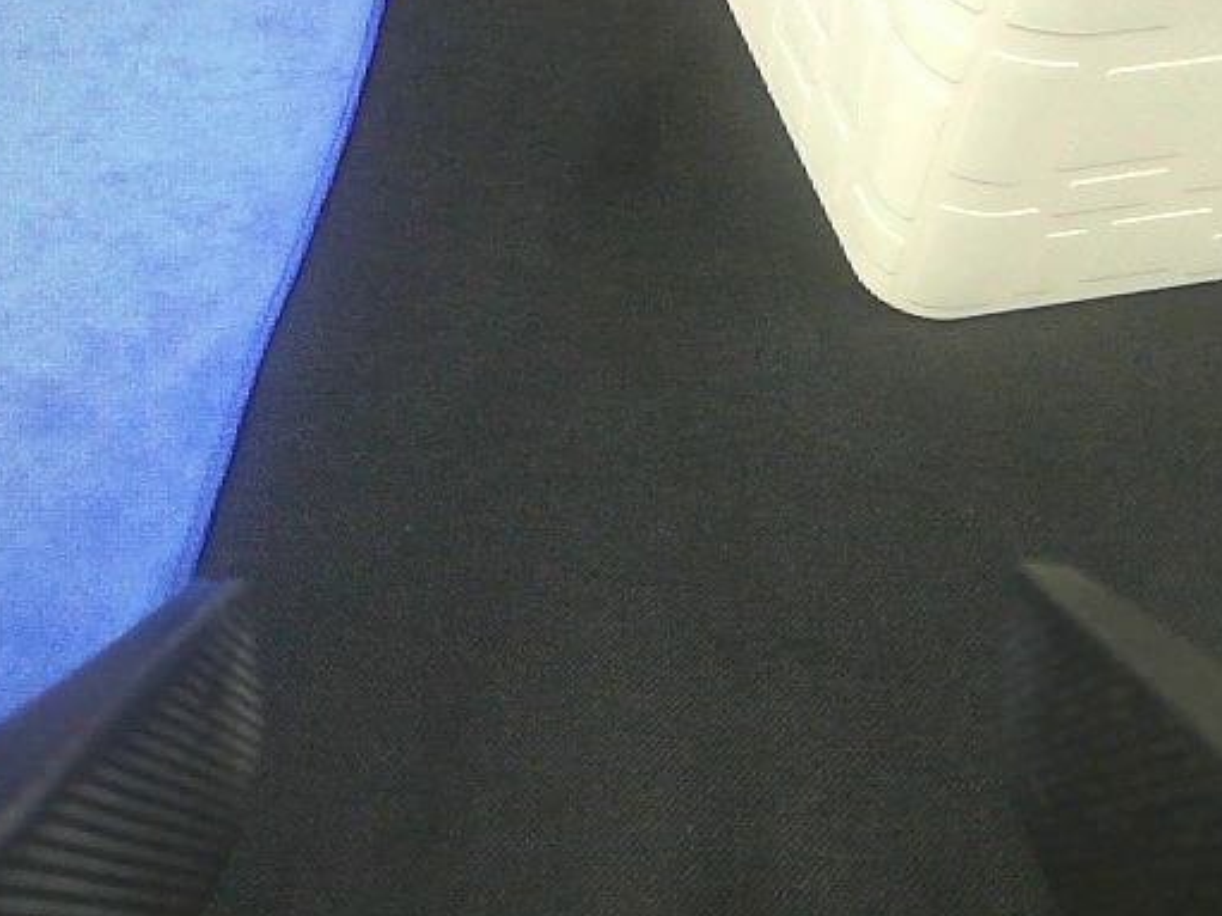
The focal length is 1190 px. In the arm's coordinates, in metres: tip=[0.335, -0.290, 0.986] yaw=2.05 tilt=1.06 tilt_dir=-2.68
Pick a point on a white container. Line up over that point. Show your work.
White container: pixel (1058, 77)
Going straight down, the gripper lands: below the picture
Gap right in the picture ≈ 0.139 m
Gap up in the picture ≈ 0.240 m
Picture right, in the arm's axes = (cos(yaw), sin(yaw)) = (cos(2.05), sin(2.05)) = (-0.461, 0.887)
Picture up, in the arm's axes = (-sin(yaw), cos(yaw)) = (-0.887, -0.461)
Move = gap right · picture right + gap up · picture up = 0.139 · (-0.461, 0.887) + 0.240 · (-0.887, -0.461) = (-0.277, 0.013) m
Target = tip + move = (0.335, -0.290) + (-0.277, 0.013) = (0.058, -0.277) m
Length of the move = √((-0.277)² + 0.013²) = 0.277 m
Lined up to begin with (within 0.02 m)? 0.277 ≥ 0.02, so no
